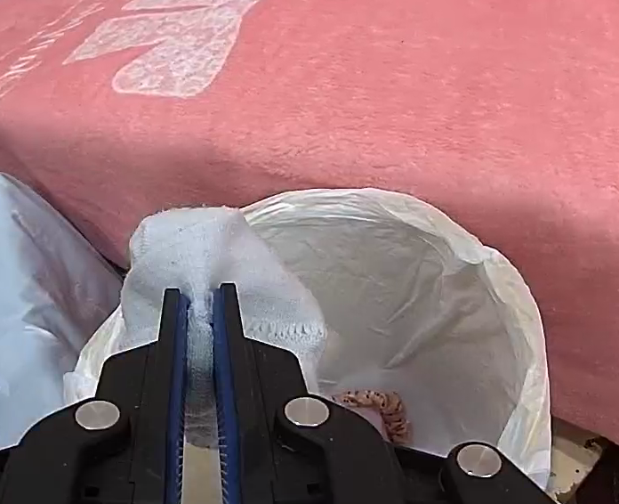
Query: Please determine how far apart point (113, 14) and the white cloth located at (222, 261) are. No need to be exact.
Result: About 529 mm apart.
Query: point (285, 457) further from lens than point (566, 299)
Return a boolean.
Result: false
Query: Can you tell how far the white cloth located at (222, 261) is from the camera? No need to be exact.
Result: Depth: 128 mm.
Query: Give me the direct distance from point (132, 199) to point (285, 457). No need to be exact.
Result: ~423 mm
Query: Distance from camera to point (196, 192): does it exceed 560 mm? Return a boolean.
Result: false
